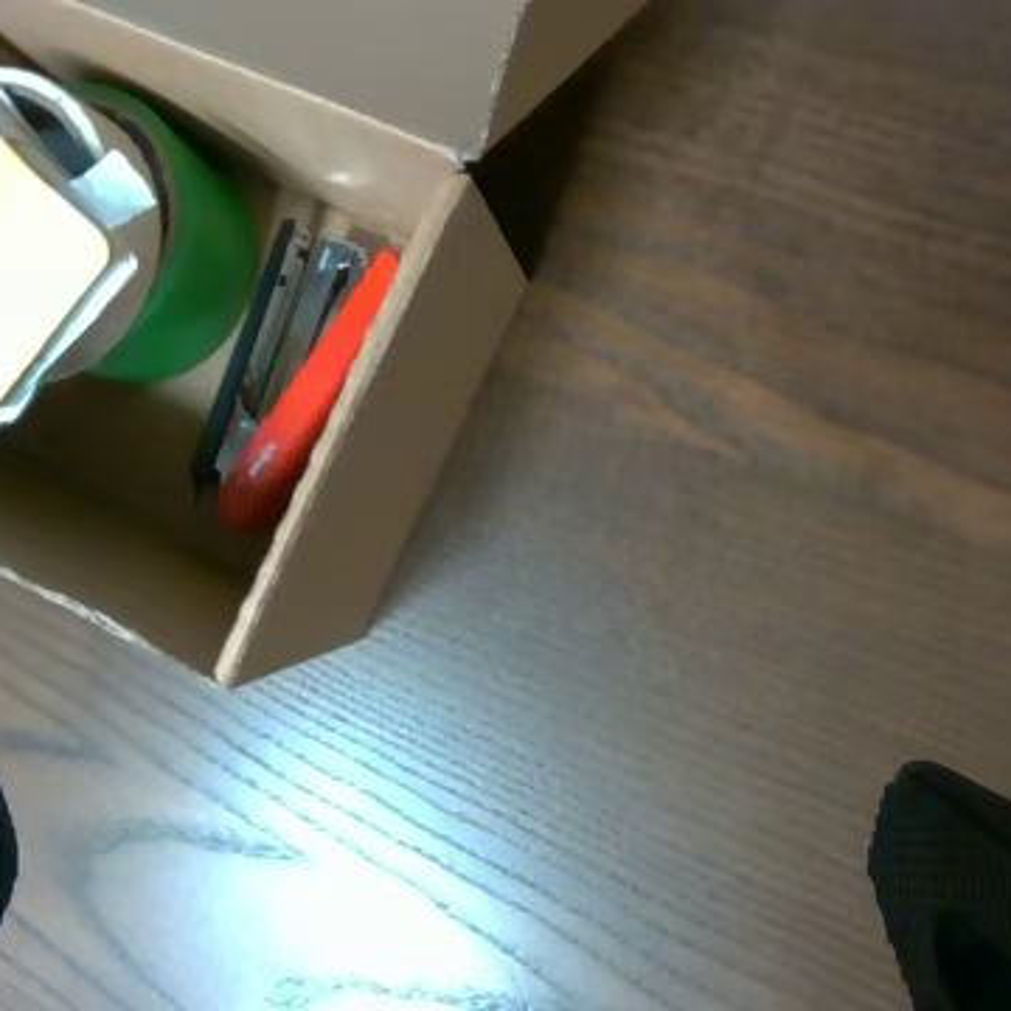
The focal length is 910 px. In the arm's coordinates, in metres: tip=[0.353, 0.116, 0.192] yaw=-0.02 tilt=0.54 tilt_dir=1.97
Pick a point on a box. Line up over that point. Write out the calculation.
Box: at (352, 96)
Spot straight below the gripper: (586, 649)
Gap right in the image ≈ -0.044 m
Gap up in the image ≈ 0.134 m
Image right, in the arm's axes = (cos(yaw), sin(yaw)) = (cos(-0.02), sin(-0.02)) = (1.000, -0.020)
Image up, in the arm's axes = (-sin(yaw), cos(yaw)) = (0.020, 1.000)
Move = gap right × image right + gap up × image up = -0.044 × (1.000, -0.020) + 0.134 × (0.020, 1.000) = (-0.041, 0.135) m
New position = tip + move = (0.353, 0.116) + (-0.041, 0.135) = (0.312, 0.251) m
Length of the move = √((-0.041)² + 0.135²) = 0.141 m
Lined up before moving (within 0.02 m)? 0.141 ≥ 0.02, so no
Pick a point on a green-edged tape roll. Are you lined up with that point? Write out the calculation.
Green-edged tape roll: at (197, 299)
Spot straight below the gripper: (586, 649)
Gap right in the image ≈ -0.118 m
Gap up in the image ≈ 0.110 m
Image right, in the arm's axes = (cos(yaw), sin(yaw)) = (cos(-0.02), sin(-0.02)) = (1.000, -0.020)
Image up, in the arm's axes = (-sin(yaw), cos(yaw)) = (0.020, 1.000)
Move = gap right × image right + gap up × image up = -0.118 × (1.000, -0.020) + 0.110 × (0.020, 1.000) = (-0.116, 0.112) m
New position = tip + move = (0.353, 0.116) + (-0.116, 0.112) = (0.237, 0.228) m
Length of the move = √((-0.116)² + 0.112²) = 0.161 m
Lined up (within 0.02 m)? 0.161 ≥ 0.02, so no
